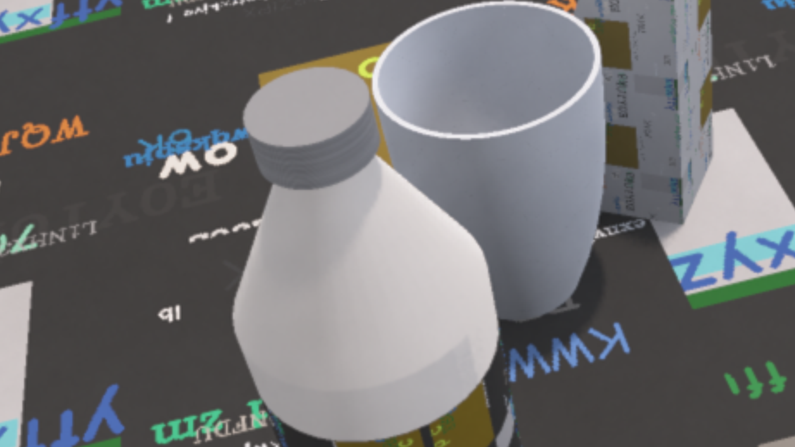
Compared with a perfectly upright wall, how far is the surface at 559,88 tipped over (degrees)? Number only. 4
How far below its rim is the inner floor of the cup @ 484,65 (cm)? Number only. 10.5
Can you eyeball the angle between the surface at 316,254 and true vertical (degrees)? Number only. 28
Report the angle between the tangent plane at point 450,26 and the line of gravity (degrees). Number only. 0
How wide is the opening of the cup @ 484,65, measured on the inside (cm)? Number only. 7.9
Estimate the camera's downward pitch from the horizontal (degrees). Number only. 41
